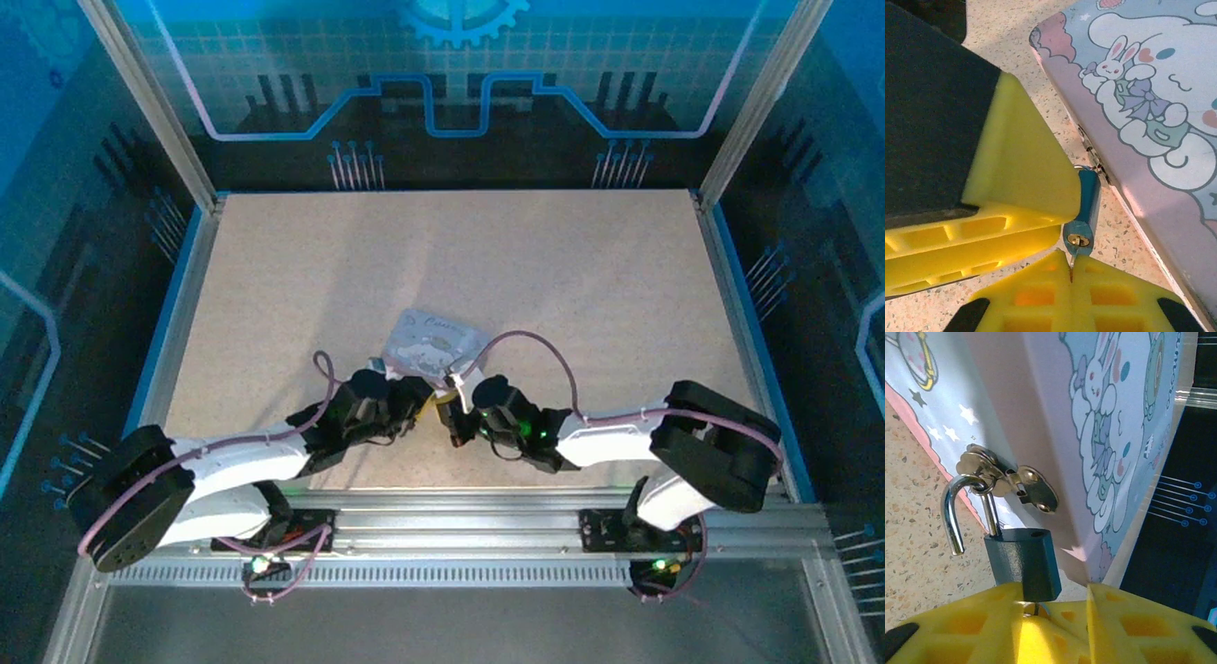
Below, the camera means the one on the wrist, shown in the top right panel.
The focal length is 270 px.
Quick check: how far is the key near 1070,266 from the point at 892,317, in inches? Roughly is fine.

6

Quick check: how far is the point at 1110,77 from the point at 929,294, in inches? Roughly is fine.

7

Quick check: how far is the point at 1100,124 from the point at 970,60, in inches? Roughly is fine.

2

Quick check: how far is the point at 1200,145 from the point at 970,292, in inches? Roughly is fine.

6

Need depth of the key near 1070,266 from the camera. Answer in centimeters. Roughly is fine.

8

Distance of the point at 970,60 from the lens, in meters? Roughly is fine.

0.06

